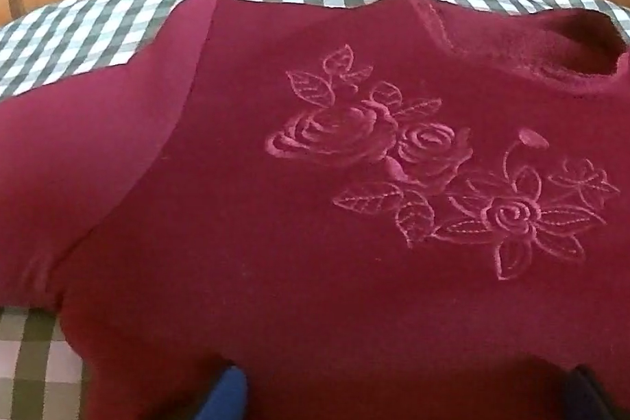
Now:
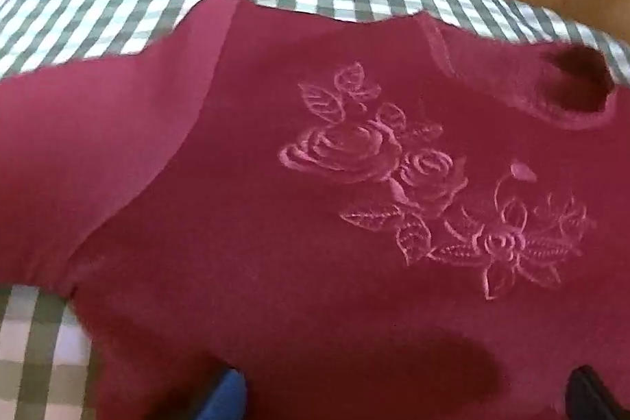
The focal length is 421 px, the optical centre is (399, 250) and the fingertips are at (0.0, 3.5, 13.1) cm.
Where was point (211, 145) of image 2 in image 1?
[196, 141]
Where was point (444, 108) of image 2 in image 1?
[443, 82]
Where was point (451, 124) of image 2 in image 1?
[451, 96]
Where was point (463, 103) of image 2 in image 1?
[463, 75]
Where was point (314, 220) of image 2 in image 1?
[306, 208]
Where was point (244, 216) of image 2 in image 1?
[228, 208]
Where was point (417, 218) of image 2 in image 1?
[418, 196]
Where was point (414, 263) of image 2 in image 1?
[416, 245]
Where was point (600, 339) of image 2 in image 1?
out of view
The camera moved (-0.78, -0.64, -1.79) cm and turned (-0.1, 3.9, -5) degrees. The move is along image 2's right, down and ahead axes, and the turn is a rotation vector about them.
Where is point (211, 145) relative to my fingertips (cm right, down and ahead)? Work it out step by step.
Same point in image 1: (196, 141)
Lens distortion: too large to triangulate
Estimated depth ≈ 15.6 cm
Right of the camera ≈ -7.7 cm
Down from the camera ≈ -4.3 cm
From the fingertips = (right, down, depth) − fingertips = (-7.7, -4.3, 15.6) − (0.0, 3.5, 13.1) = (-7.7, -7.8, 2.5) cm
Between the fingers? no
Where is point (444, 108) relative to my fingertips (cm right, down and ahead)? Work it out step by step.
Same point in image 1: (443, 82)
Lens distortion: too large to triangulate
Estimated depth ≈ 19.2 cm
Right of the camera ≈ 2.2 cm
Down from the camera ≈ -6.8 cm
From the fingertips = (right, down, depth) − fingertips = (2.2, -6.8, 19.2) − (0.0, 3.5, 13.1) = (2.2, -10.3, 6.1) cm
Between the fingers? no
